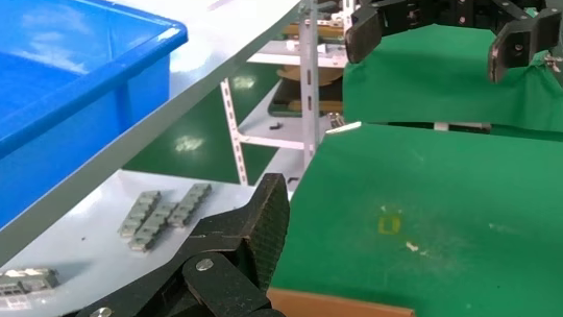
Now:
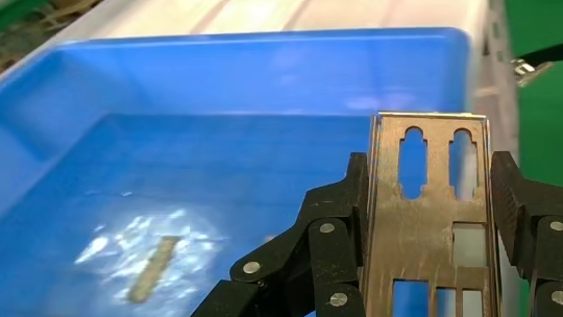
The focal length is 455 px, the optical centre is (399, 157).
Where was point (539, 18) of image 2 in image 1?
[389, 94]
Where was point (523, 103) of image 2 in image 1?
[321, 148]
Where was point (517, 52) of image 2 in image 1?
[365, 119]
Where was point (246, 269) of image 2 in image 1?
on the gripper
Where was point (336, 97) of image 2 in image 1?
[71, 55]
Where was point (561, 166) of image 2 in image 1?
[325, 203]
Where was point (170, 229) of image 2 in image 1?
out of view
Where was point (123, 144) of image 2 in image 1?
out of view
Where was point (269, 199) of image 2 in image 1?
out of view
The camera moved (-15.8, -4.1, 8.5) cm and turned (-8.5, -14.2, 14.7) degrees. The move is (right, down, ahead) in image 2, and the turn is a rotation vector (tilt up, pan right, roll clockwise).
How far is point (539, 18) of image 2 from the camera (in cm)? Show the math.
Same point in image 1: (389, 94)
Lens distortion: small
Without the rotation = (389, 94) rotated by (8.5, 14.2, -14.7) degrees = (478, 11)
Disparity in x = 478 - 539 = -61 px
Pixels from centre = 478 - 399 = 79 px
Depth = (focal length · move right - pixels from centre · move ahead) / disparity = (455 · (-15.8) - 79 · 8.5) / (-61) = (-7189 - 671.5) / (-61) = -7860.5 / (-61) = 128.9 cm
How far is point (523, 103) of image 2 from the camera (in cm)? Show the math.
Same point in image 1: (321, 148)
Lens distortion: small
Without the rotation = (321, 148) rotated by (8.5, 14.2, -14.7) degrees = (425, 86)
Disparity in x = 425 - 523 = -98 px
Pixels from centre = 425 - 399 = 26 px
Depth = (focal length · move right - pixels from centre · move ahead) / disparity = (455 · (-15.8) - 26 · 8.5) / (-98) = (-7189 - 221) / (-98) = -7410 / (-98) = 75.6 cm
